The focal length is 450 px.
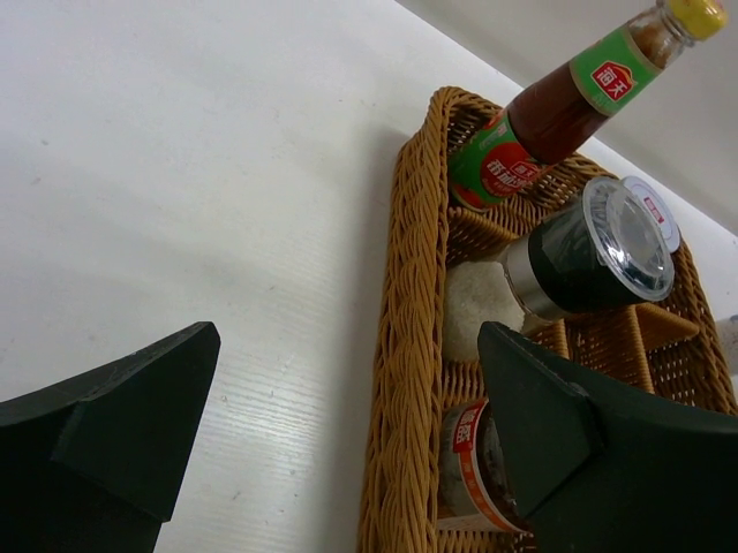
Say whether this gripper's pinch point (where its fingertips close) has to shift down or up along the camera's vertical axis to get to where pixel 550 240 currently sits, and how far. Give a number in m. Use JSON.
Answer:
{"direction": "up", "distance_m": 0.037}

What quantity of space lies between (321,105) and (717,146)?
1.833ft

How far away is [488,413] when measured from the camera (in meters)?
0.20

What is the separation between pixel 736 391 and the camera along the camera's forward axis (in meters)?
0.47

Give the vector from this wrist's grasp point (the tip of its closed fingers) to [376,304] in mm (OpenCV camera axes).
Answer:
(15, -2, 145)

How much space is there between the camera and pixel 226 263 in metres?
0.26

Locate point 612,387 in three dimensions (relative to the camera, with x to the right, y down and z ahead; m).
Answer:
(0.049, 0.021, 0.087)

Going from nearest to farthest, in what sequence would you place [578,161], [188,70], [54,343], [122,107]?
[54,343] → [122,107] → [188,70] → [578,161]

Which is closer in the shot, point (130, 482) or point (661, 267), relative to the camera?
point (130, 482)

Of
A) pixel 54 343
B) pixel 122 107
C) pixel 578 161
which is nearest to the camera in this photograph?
pixel 54 343

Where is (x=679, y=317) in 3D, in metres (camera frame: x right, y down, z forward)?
(0.256, 0.028, 0.356)

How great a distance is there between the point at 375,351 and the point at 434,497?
0.331 ft

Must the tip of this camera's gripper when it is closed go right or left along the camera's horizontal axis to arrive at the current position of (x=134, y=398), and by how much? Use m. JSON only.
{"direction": "left", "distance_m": 0.044}

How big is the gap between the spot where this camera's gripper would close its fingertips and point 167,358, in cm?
5.7

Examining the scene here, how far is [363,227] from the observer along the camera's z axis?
1.037 ft

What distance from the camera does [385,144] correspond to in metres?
0.36

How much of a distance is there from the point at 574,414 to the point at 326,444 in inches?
7.08

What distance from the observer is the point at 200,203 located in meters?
0.26

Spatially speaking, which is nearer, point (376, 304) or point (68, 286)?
point (68, 286)

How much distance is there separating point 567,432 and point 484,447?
119mm

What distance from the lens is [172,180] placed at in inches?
10.20

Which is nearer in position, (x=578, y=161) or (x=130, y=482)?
(x=130, y=482)

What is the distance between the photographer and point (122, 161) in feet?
0.82

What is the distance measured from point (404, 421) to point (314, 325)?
8.0 centimetres

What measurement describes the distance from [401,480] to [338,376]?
75 mm

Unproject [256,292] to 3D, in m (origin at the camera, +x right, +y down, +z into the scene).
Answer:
(-0.059, 0.005, 0.256)

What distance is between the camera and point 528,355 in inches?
4.24
